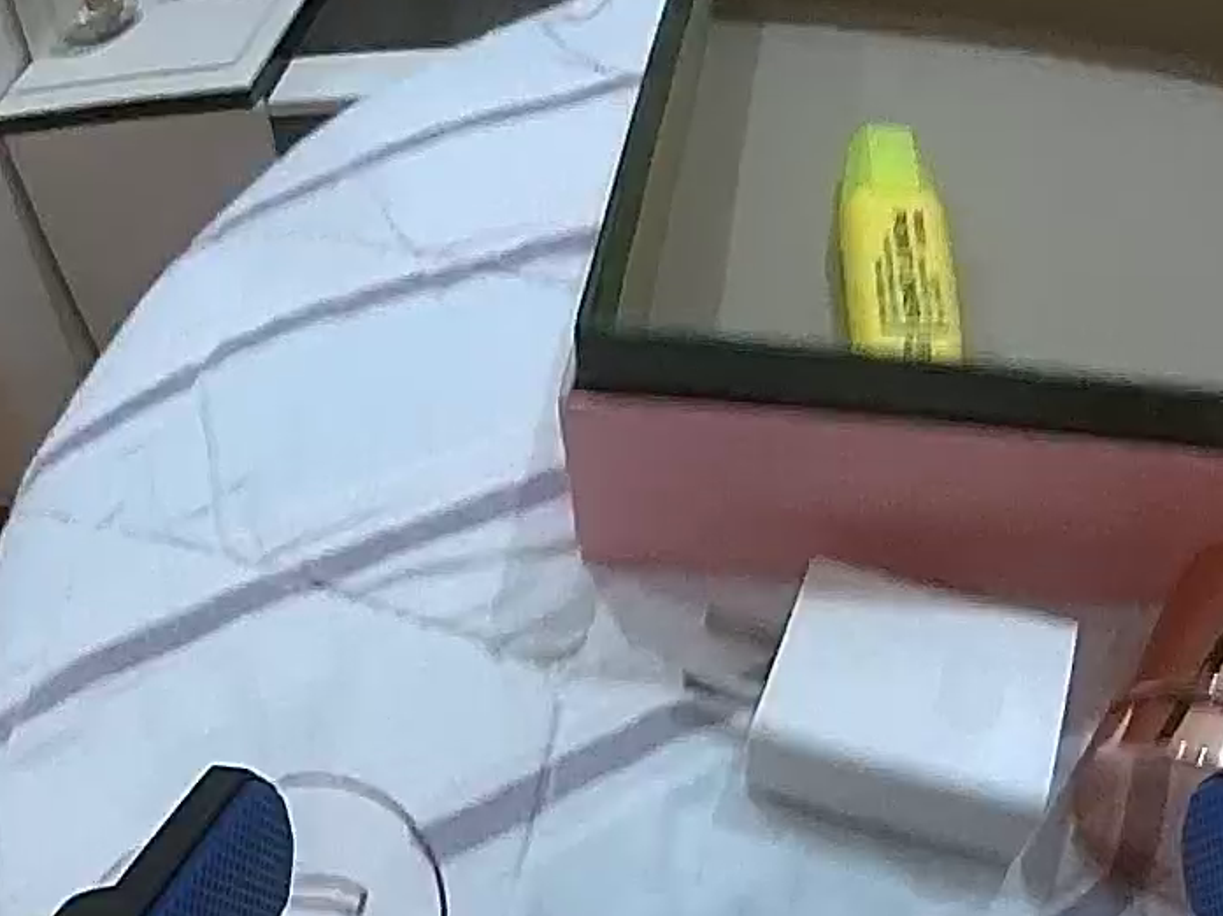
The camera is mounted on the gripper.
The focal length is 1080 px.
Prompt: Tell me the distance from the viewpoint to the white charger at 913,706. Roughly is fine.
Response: Close to 0.17 meters.

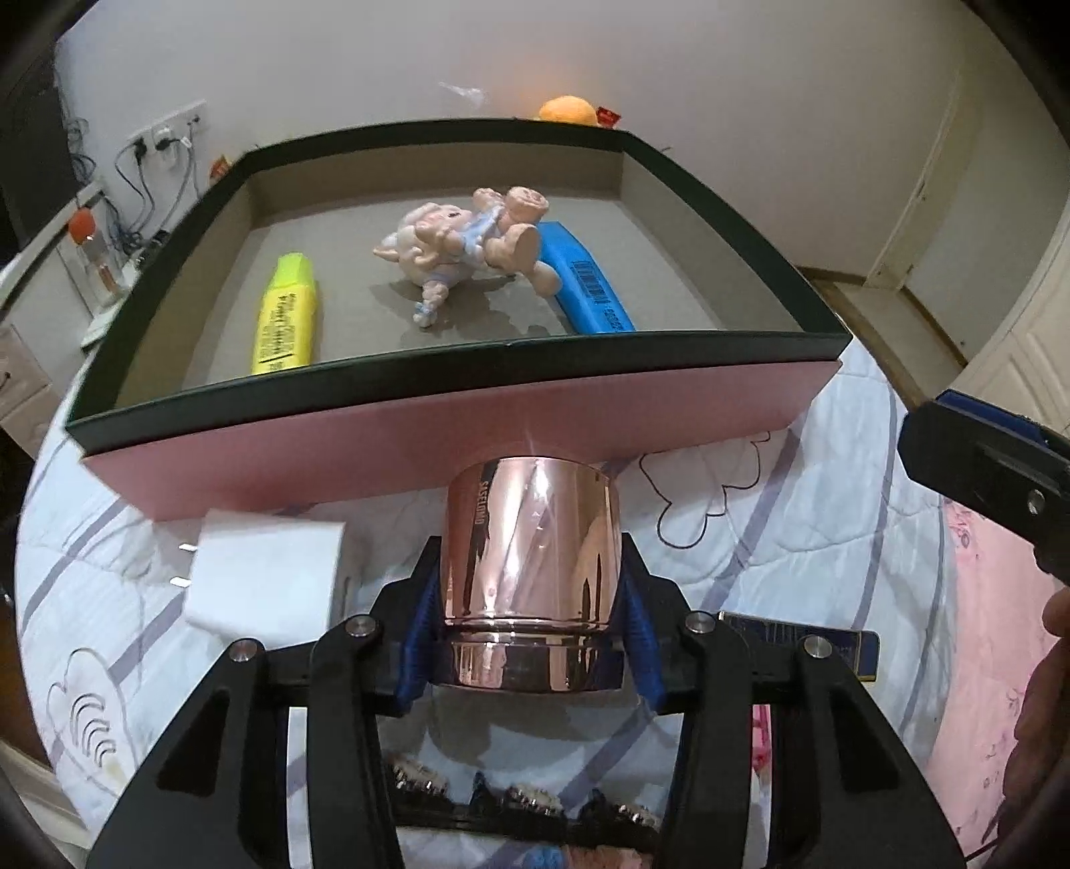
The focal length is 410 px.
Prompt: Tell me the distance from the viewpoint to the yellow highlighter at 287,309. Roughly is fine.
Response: Close to 0.15 meters.

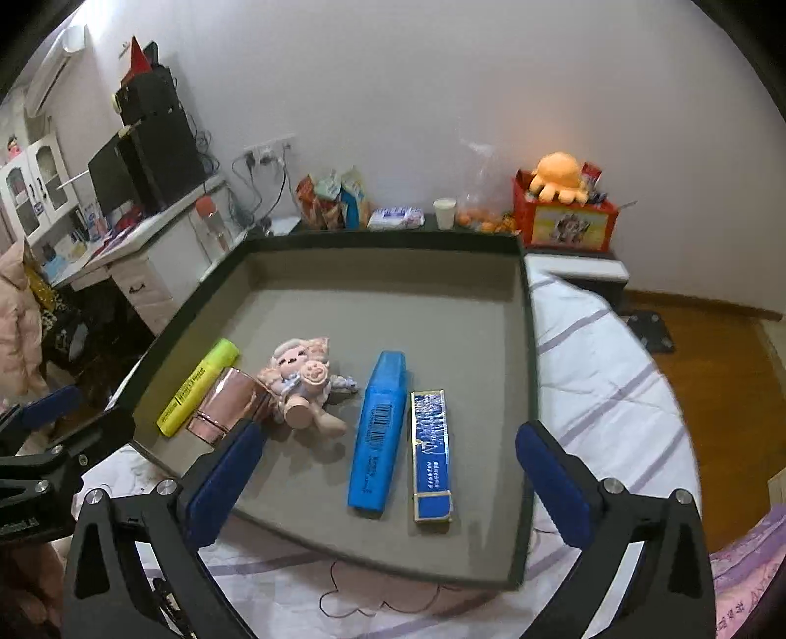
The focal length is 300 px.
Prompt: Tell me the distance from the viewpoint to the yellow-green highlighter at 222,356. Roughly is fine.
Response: Close to 0.23 meters.

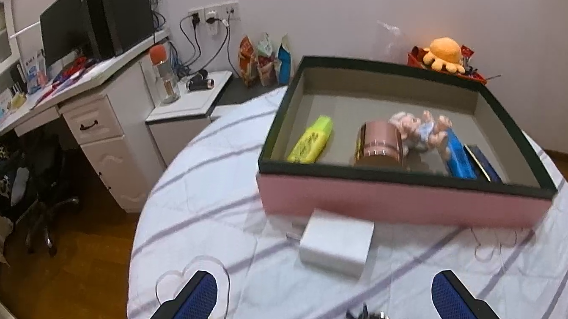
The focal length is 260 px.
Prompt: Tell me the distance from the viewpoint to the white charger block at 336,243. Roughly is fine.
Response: Close to 0.19 meters.

